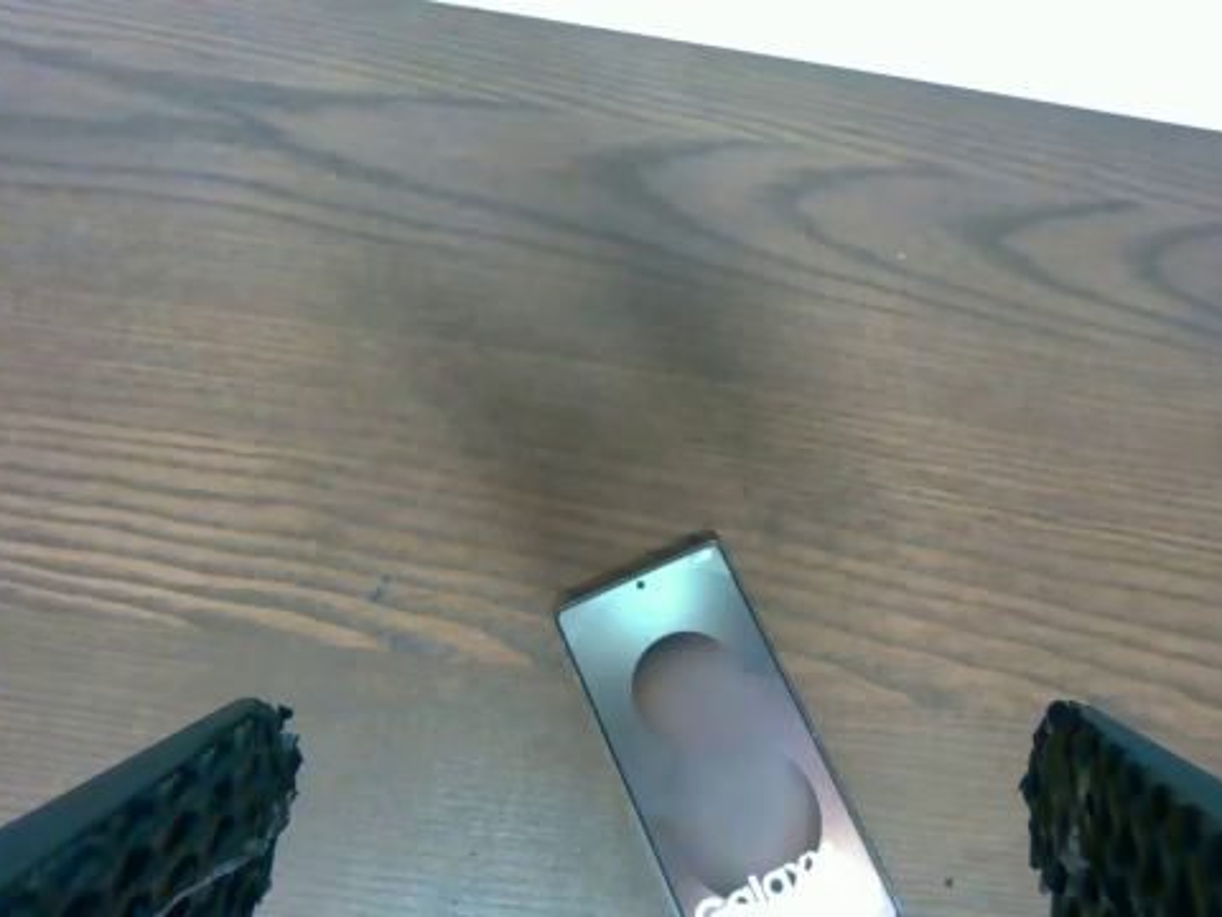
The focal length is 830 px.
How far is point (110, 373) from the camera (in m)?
0.364
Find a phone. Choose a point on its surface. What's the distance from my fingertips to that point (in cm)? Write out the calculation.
Where the fingertips would meet: pixel (660, 751), depth ≈ 9.5 cm
Phone: pixel (759, 849), depth ≈ 31.6 cm
Forward = object depth − fingertip depth = 31.6 − 9.5 = 22.1 cm
Right of the fingertips ≈ 3.6 cm
Down from the fingertips ≈ 11.6 cm
Straight-line distance = √(forward² + right² + down²) = √(22.1² + 3.6² + 11.6²) = 25.2 cm
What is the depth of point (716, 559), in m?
0.353
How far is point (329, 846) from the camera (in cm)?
30.7
